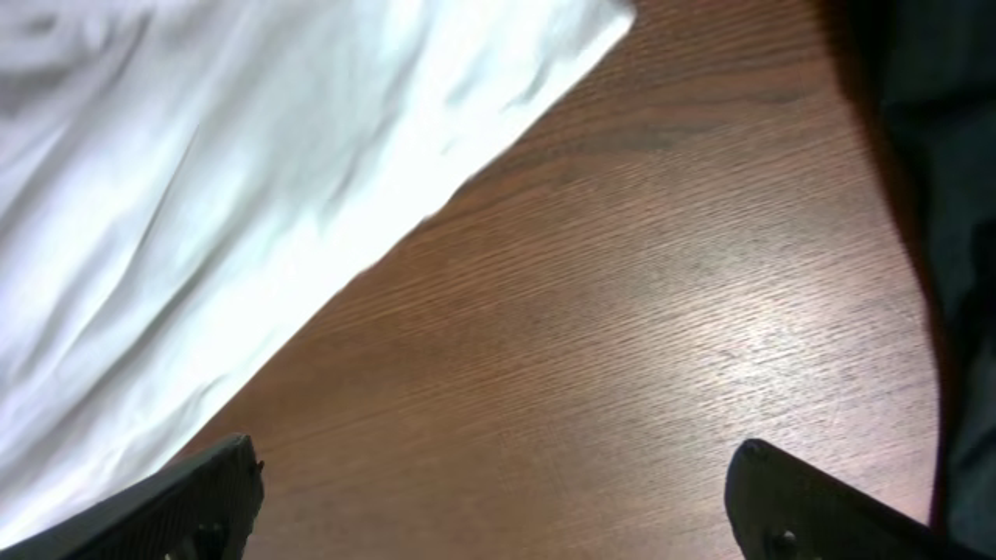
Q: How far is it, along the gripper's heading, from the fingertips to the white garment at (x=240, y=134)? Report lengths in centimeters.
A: 13.1
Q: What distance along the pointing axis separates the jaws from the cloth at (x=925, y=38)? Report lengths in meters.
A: 0.130
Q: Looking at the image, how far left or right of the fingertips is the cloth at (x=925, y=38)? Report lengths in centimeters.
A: 15.5 to the right
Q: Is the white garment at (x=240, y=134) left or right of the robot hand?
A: left
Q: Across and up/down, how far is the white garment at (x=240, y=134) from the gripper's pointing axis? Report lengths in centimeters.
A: 10.0 to the left / 4.1 up
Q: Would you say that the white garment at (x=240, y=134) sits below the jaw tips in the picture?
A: no
